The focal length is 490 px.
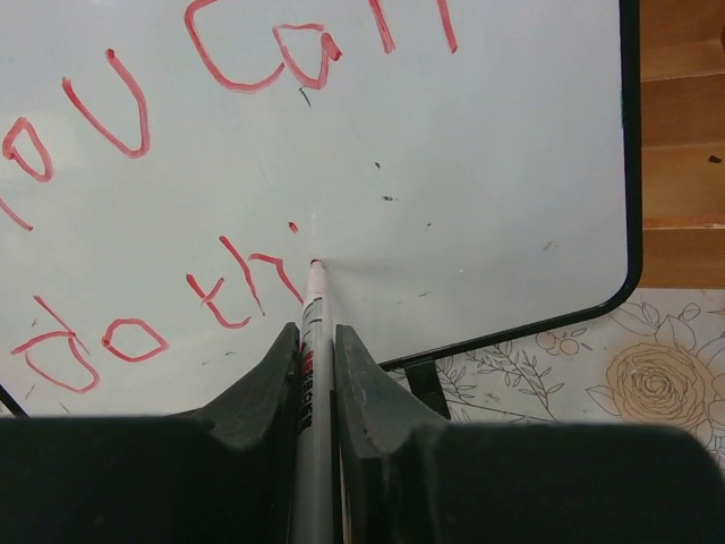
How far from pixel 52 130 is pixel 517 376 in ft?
0.726

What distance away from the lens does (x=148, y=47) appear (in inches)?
6.37

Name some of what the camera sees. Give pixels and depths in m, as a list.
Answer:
- marker (312,374): 0.120 m

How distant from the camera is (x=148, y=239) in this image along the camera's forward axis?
0.196m

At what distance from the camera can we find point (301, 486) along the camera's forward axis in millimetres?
89

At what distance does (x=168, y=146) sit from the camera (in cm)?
17.9

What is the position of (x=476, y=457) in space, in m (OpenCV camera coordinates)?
(0.008, 0.012, 0.033)

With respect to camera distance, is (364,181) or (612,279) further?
(612,279)

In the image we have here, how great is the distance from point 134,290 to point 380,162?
0.389 ft

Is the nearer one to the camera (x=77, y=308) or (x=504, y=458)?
(x=504, y=458)

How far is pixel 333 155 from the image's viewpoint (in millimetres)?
187

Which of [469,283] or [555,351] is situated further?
[555,351]

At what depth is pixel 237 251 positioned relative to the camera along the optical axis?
202 millimetres

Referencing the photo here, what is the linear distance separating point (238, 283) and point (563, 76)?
14.8 centimetres

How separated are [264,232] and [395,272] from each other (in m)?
0.058

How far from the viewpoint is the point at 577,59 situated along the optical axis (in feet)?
0.585

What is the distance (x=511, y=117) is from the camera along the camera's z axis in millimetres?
186

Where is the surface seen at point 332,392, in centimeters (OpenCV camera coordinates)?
(-0.7, 2.9, 11.7)
